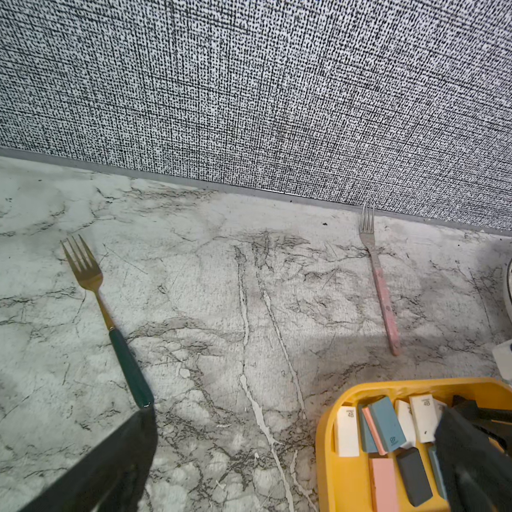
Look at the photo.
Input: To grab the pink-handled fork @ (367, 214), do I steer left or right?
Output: right
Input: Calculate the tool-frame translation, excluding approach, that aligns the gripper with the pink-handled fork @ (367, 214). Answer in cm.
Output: right 12.2 cm, then down 5.4 cm
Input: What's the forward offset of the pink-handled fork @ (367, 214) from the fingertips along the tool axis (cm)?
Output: about 36.6 cm
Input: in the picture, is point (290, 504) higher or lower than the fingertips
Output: lower
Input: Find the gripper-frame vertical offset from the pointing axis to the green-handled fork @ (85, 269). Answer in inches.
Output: down 2.4 in
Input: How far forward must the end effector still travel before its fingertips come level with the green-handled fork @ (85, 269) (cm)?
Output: about 21.1 cm
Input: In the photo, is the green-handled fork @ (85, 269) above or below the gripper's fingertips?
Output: above
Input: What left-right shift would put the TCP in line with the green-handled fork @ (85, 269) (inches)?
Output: left 8.7 in
